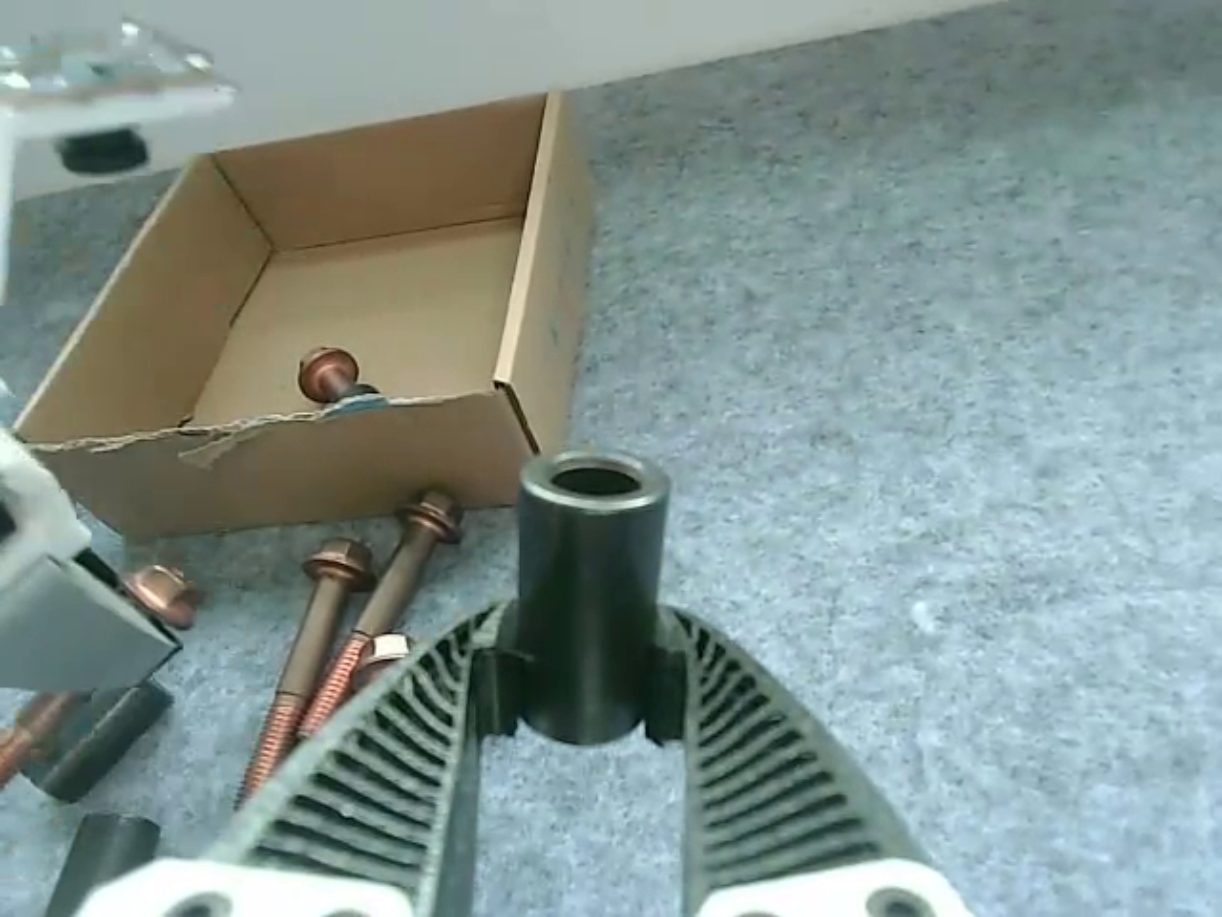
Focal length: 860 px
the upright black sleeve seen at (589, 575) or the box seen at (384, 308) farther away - The box
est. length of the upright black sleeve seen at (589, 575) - 3.8 cm
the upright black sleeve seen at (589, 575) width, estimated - 1.7 cm
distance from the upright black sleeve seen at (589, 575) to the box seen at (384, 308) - 26.2 cm
